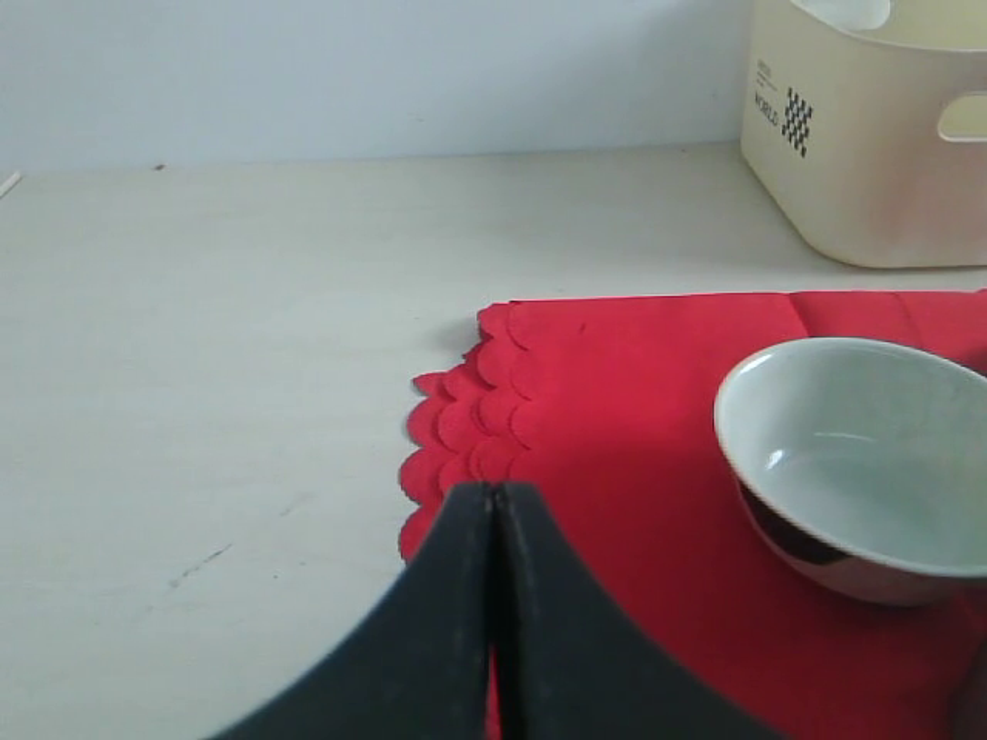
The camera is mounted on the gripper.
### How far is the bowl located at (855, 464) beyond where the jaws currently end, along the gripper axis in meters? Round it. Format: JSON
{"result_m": 0.19}

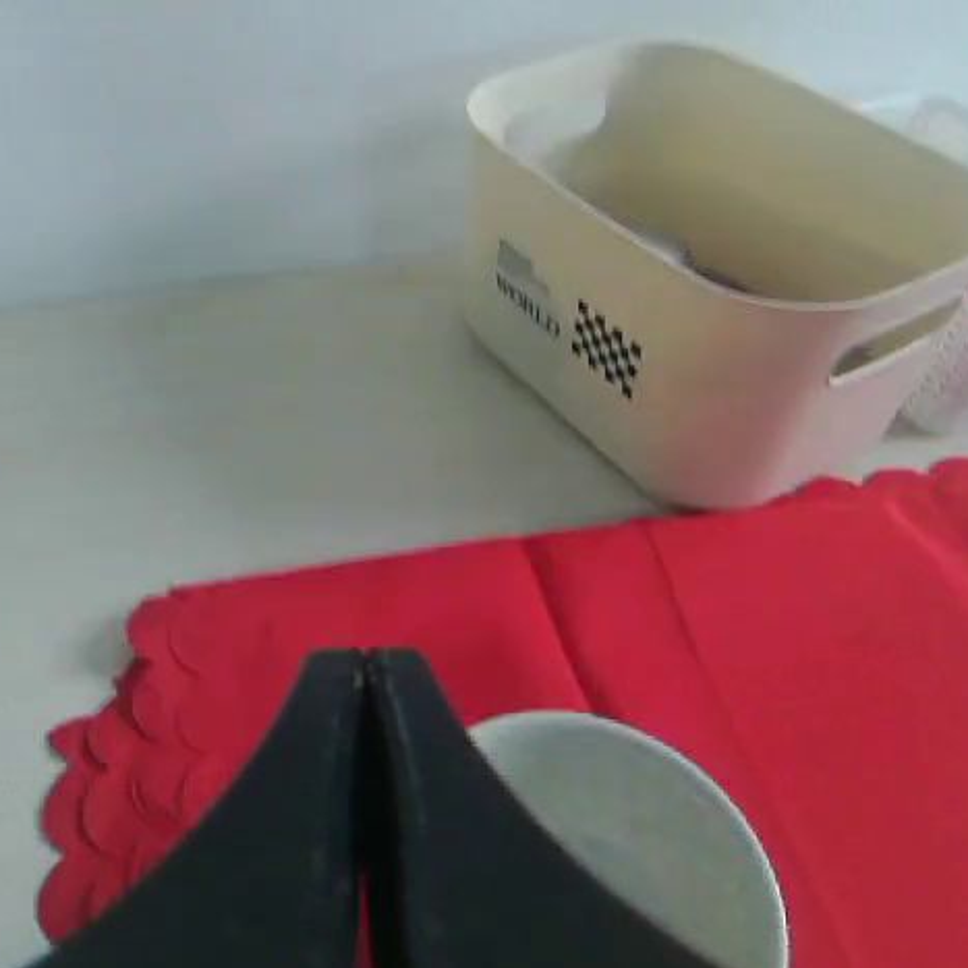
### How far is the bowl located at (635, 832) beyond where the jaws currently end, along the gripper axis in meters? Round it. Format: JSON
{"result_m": 0.21}

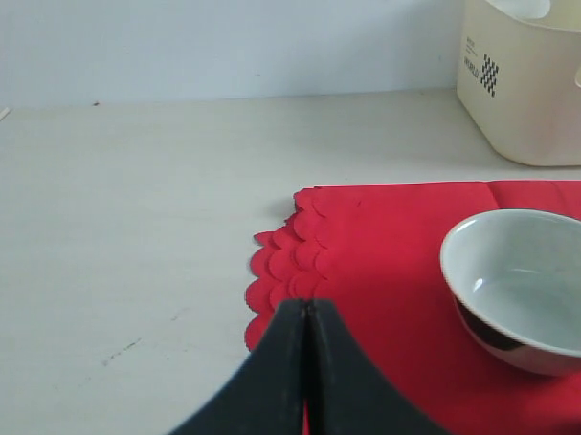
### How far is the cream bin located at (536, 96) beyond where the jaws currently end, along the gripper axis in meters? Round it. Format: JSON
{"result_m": 0.36}

